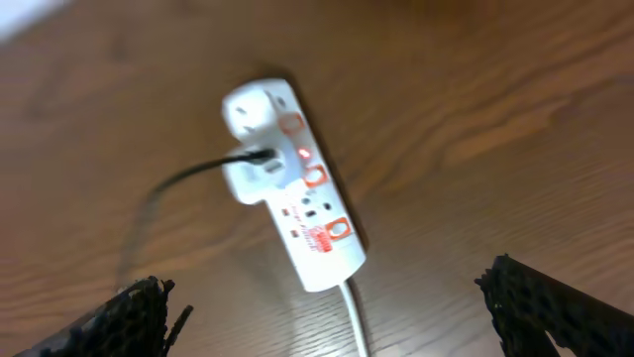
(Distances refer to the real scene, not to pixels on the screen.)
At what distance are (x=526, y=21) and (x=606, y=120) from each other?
0.374ft

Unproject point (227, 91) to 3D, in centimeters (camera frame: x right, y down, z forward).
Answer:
(-9.3, -9.1, 34.4)

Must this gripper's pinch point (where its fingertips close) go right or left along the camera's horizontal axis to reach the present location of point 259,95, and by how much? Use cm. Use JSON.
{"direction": "left", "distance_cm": 5.2}

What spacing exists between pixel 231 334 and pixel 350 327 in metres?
0.13

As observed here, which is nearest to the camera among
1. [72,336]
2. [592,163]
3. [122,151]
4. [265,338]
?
[72,336]

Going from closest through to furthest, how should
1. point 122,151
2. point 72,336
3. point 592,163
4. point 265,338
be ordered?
1. point 72,336
2. point 592,163
3. point 265,338
4. point 122,151

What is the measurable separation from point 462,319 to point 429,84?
229 millimetres

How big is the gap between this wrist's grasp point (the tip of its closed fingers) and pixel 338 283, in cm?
21.9

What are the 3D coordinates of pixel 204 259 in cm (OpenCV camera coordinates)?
(-12.0, 9.0, 35.2)

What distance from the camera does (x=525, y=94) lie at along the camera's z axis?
0.973 ft

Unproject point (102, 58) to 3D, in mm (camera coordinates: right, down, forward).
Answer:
(-245, -138, 369)

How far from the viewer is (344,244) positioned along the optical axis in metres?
0.30

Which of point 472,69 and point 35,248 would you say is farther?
point 35,248

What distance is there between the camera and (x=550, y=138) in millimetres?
292

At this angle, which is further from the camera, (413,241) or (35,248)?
(35,248)

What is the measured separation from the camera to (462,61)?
12.08 inches

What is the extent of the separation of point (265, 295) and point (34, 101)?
363 millimetres

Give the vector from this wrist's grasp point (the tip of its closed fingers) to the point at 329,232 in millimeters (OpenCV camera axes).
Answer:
(15, 17, 207)

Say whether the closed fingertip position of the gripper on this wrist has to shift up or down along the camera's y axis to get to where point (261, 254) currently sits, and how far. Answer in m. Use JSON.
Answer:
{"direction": "down", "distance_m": 0.047}

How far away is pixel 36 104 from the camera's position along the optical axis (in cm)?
38.5

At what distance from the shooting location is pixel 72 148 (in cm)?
37.8

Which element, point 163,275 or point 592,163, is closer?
point 592,163

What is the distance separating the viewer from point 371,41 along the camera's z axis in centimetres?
31.9

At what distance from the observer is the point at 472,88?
306 millimetres

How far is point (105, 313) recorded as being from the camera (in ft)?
0.24

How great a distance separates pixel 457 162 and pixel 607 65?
0.494ft

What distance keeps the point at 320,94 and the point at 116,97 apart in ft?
0.78
